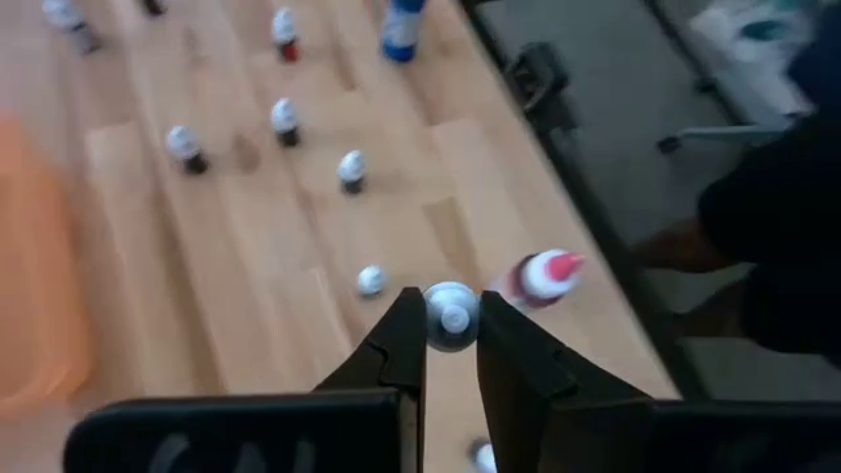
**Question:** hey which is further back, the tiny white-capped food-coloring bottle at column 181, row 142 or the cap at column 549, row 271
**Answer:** tiny white-capped food-coloring bottle

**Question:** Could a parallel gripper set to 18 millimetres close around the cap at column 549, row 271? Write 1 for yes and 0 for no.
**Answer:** 0

